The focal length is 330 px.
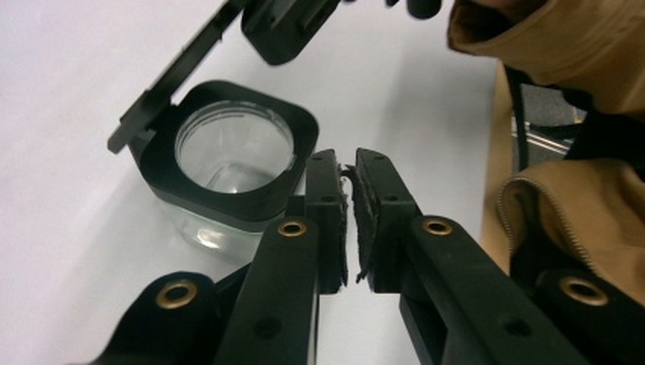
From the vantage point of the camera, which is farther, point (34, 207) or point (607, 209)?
point (607, 209)

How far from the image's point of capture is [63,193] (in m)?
0.220

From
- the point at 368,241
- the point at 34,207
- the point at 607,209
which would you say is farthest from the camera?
the point at 607,209

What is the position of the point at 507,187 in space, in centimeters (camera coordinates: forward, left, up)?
(26.0, -14.6, -0.4)

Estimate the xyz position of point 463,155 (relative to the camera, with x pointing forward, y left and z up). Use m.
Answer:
(0.287, -0.122, 0.023)

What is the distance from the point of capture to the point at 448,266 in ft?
0.202

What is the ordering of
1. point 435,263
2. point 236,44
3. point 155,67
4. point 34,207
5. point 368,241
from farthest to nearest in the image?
point 236,44 > point 155,67 > point 34,207 > point 368,241 > point 435,263

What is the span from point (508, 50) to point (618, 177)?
15.0cm

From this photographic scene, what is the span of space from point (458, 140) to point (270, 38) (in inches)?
8.46

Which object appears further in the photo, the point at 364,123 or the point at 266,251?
the point at 364,123

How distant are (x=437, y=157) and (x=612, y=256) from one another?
5.40 inches

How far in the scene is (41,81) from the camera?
0.869 feet

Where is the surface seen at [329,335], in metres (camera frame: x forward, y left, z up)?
(0.200, -0.004, -0.093)

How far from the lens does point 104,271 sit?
200 mm

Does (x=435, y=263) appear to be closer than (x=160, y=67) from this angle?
Yes

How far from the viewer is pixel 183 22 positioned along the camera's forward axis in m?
0.325

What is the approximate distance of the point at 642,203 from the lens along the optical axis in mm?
254

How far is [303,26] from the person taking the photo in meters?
0.138

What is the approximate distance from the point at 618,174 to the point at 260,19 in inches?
12.01

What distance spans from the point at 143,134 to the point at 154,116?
0.49 inches

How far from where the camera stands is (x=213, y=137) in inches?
7.80

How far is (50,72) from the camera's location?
27.1 cm

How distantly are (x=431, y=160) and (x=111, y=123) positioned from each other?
0.258 metres
